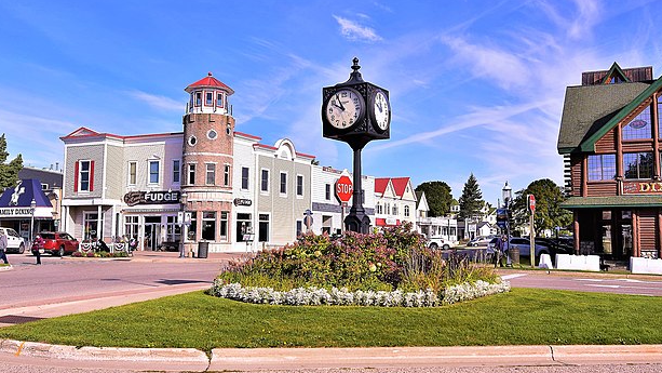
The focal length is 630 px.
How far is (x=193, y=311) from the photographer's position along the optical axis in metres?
10.8

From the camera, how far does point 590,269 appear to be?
2771cm

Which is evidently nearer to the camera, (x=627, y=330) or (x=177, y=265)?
(x=627, y=330)

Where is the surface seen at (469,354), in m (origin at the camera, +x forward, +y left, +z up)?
(8.12, -1.79, -2.17)

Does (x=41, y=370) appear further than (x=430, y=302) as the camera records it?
No

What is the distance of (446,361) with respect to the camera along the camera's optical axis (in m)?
7.95

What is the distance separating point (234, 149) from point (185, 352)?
3998cm

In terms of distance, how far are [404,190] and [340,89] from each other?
67.2m

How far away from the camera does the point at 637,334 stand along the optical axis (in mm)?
8749

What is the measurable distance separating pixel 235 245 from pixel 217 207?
3.31 meters

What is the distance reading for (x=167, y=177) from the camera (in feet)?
157

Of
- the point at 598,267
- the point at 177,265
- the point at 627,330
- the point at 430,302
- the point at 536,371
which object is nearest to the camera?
the point at 536,371

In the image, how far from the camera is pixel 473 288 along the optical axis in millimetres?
11780

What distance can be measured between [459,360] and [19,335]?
246 inches

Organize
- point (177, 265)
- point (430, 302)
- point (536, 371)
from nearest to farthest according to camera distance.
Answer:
point (536, 371) → point (430, 302) → point (177, 265)

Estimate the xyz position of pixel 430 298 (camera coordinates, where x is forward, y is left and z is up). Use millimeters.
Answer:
(10771, -1711, -1930)

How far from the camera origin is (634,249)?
3058cm

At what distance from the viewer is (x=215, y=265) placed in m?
31.9

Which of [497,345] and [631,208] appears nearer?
[497,345]

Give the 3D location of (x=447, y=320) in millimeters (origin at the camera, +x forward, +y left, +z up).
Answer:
(9520, -1775, -2034)

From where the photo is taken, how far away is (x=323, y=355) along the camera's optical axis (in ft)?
26.6

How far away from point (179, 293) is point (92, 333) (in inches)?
205

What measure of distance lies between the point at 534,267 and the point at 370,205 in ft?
129
